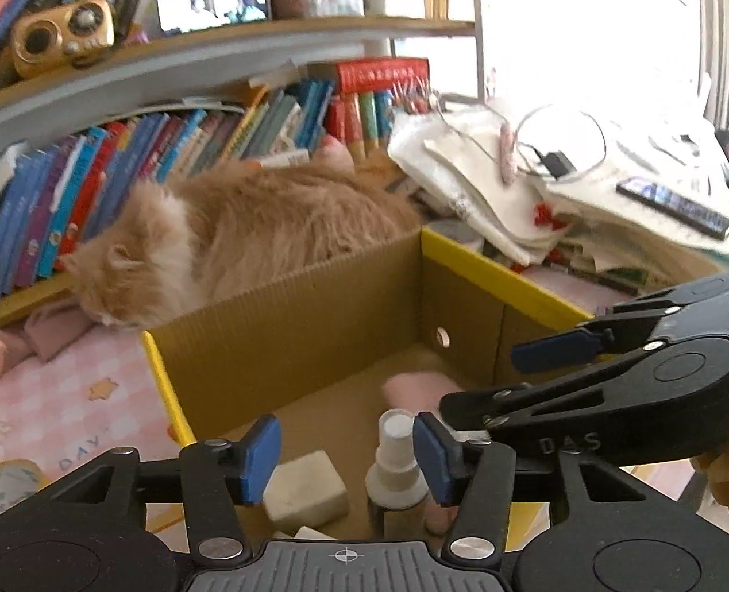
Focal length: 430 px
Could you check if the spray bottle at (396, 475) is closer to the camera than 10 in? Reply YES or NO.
YES
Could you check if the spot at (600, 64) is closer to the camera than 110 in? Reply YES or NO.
YES
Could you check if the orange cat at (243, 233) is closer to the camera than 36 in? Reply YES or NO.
YES
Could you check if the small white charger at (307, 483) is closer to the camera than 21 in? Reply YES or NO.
YES
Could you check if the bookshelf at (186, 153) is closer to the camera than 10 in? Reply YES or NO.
NO
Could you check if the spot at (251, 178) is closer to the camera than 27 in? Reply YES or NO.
YES
